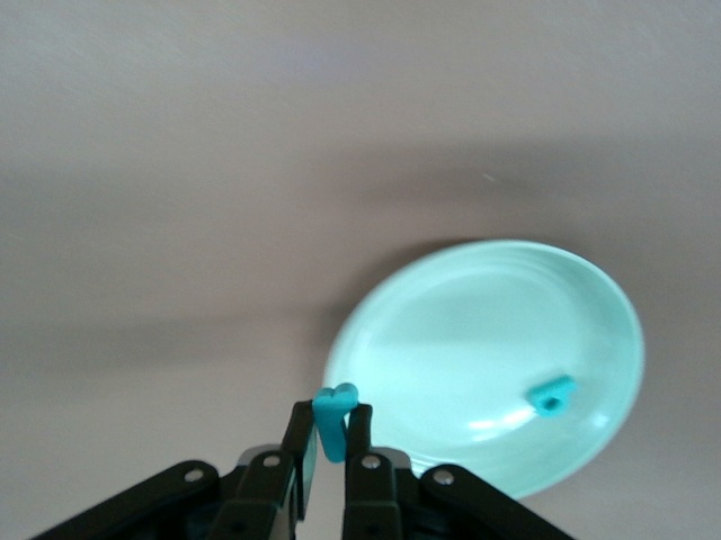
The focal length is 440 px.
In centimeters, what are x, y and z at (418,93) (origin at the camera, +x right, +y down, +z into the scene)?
(2.9, -9.3, 22.7)

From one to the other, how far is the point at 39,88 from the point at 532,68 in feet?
0.818

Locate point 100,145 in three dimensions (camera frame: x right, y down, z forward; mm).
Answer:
(-137, -66, 226)

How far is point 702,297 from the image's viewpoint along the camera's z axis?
286 millimetres

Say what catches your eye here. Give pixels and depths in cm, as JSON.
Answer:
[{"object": "teal letter", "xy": [335, 419], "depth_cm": 14.9}]

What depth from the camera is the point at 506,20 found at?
0.217 metres

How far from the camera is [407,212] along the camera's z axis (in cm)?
25.0

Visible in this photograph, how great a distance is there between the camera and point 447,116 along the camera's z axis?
23.2cm

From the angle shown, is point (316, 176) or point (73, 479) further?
point (73, 479)

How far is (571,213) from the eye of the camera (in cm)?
25.7

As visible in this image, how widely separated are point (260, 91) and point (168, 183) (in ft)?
0.233

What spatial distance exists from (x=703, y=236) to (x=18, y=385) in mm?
443

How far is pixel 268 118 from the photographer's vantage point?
0.744ft

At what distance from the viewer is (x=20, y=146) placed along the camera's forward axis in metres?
0.224

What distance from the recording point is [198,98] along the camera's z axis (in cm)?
22.1

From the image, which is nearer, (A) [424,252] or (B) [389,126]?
(B) [389,126]

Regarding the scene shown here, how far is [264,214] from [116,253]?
8.9 centimetres

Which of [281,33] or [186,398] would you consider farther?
[186,398]
